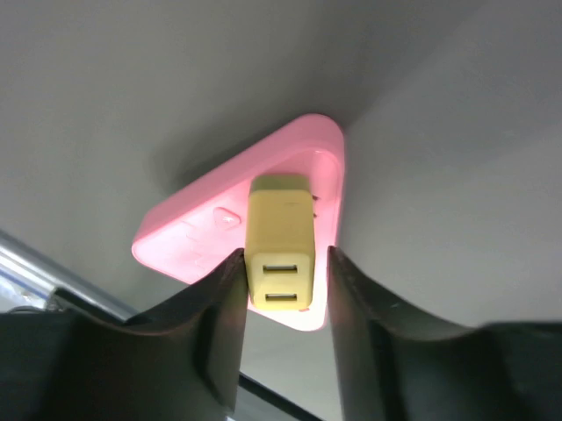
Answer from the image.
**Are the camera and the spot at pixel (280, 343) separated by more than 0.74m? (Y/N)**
N.

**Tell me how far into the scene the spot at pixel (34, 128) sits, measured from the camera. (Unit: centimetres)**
The depth is 22.9cm.

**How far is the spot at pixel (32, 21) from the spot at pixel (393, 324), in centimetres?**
About 22.3cm, straight-line.

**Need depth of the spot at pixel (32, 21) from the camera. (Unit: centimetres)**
Depth: 17.6cm.

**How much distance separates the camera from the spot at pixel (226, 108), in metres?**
Around 0.178m.

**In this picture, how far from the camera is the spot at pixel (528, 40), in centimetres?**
The camera is 12.4cm from the spot at pixel (528, 40).

